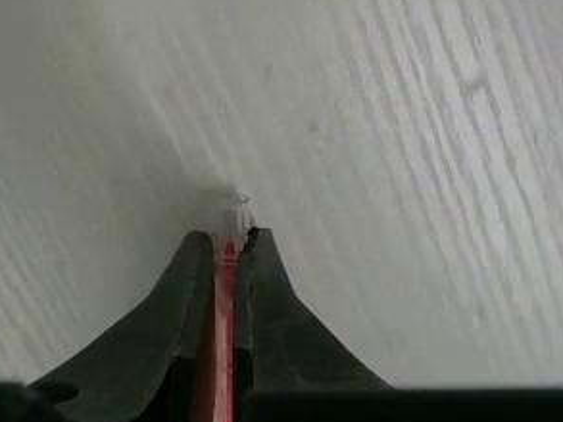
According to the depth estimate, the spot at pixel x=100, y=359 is 8.5 centimetres from the camera.
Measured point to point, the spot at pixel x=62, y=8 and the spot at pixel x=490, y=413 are 12.3 centimetres apart.
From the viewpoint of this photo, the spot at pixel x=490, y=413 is 3.4 centimetres away.
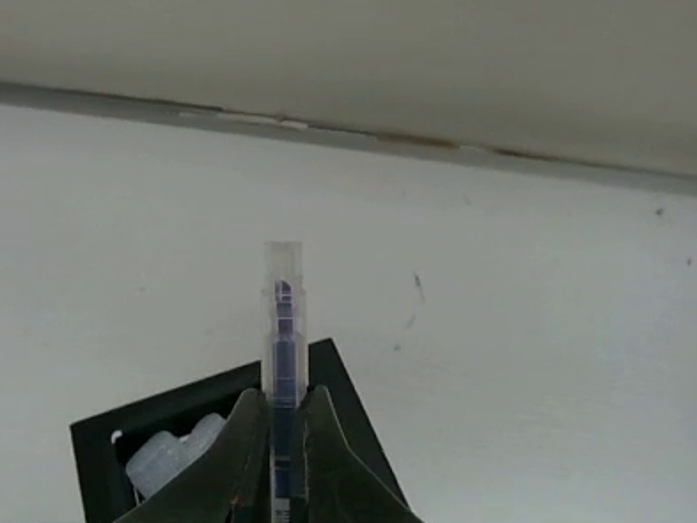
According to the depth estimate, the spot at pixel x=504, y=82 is 51.5 centimetres from the camera.
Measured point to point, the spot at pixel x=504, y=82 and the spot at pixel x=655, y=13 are 10.4 centimetres apart.
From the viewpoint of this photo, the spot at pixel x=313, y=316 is 44.1 centimetres away.
